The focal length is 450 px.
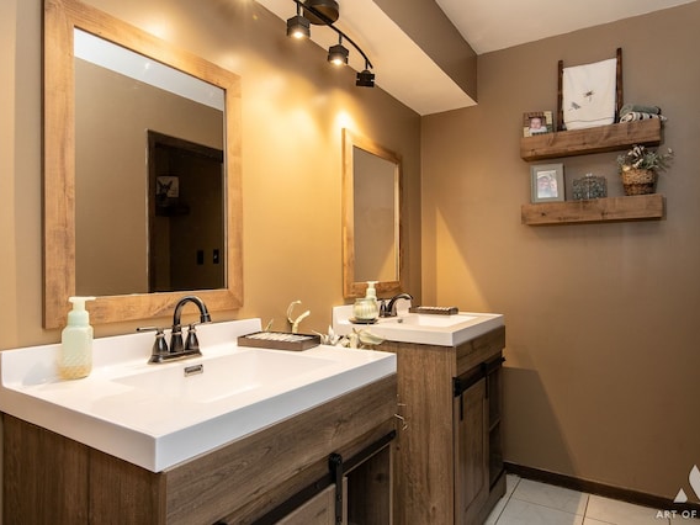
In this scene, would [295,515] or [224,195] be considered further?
[224,195]

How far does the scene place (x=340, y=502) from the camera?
1.15m

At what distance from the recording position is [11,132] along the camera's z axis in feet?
3.52

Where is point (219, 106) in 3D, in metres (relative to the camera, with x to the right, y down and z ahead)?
(-0.47, -0.56, 1.61)

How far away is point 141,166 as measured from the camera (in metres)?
1.38

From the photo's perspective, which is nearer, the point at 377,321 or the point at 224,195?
the point at 224,195

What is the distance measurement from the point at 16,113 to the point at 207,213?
61cm

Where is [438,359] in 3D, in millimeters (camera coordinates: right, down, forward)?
(377, 414, 1906)

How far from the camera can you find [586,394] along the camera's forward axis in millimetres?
2572

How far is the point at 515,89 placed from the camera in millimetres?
2794

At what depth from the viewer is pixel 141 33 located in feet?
4.40

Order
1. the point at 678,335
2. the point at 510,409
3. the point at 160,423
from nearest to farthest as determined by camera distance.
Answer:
the point at 160,423 < the point at 678,335 < the point at 510,409

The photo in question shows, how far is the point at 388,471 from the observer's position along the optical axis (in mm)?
1374

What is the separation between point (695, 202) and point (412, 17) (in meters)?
1.73

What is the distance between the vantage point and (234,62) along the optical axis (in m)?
1.67

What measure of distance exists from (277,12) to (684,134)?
2.13 metres

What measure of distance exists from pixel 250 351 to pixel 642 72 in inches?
99.7

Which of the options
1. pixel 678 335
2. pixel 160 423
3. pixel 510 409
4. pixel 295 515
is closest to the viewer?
pixel 160 423

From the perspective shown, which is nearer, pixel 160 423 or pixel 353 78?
pixel 160 423

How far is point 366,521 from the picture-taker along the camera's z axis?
1426mm

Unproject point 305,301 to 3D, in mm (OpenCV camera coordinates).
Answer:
(-201, 174, 2000)

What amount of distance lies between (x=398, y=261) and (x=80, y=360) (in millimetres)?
1949

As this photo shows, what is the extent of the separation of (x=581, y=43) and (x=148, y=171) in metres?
2.52
